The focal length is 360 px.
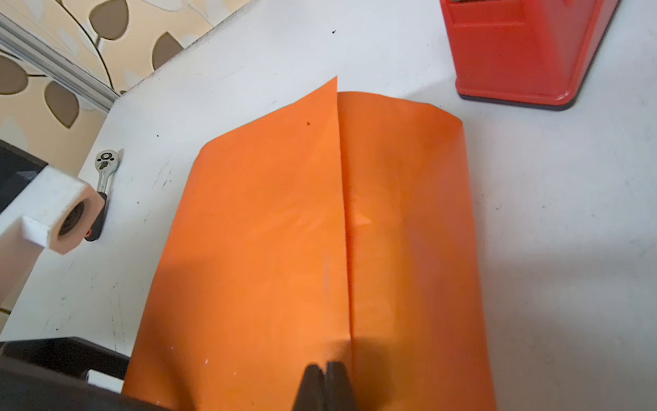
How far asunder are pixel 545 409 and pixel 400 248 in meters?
0.081

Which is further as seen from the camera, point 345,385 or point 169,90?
point 169,90

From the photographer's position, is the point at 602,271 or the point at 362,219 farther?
the point at 602,271

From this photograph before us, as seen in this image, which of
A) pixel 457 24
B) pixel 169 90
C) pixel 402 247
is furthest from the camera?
pixel 169 90

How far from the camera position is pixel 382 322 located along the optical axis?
10.8 centimetres

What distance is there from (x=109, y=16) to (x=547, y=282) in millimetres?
716

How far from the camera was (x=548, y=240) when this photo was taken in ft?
0.508

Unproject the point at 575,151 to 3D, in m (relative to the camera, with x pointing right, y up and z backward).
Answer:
(0.113, 0.024, -0.163)

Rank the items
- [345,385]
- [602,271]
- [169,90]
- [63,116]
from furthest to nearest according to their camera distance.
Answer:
[63,116] > [169,90] > [602,271] > [345,385]

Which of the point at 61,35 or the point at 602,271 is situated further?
the point at 61,35

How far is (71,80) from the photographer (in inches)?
26.78

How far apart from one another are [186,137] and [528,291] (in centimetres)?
38.5

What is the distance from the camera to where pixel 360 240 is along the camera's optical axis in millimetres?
117

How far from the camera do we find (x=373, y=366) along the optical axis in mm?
103

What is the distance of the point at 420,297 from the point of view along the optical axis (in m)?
0.115

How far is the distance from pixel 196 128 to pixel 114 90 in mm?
454

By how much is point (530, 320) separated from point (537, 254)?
0.026m

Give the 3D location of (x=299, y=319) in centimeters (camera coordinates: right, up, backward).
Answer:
(-0.9, -3.4, -11.6)

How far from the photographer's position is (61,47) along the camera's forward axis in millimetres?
645

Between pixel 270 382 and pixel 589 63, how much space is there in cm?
19.1

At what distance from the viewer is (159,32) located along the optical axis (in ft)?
1.956

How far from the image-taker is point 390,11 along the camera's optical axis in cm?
28.9

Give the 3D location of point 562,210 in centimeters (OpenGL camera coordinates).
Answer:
(10.2, -0.2, -15.6)
